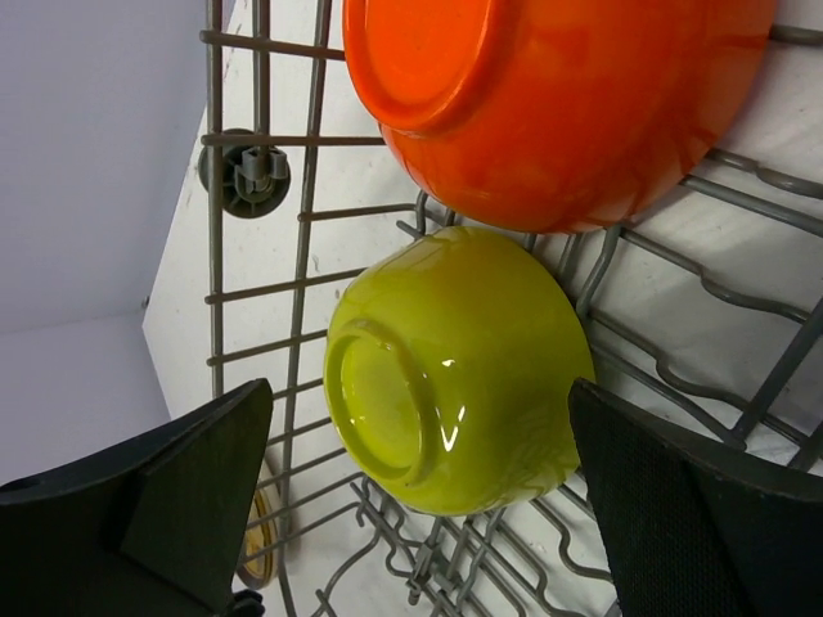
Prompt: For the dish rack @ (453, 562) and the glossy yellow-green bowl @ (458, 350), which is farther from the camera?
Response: The dish rack

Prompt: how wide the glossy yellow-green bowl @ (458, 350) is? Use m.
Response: 0.098m

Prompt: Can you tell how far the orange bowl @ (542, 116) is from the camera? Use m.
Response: 0.110m

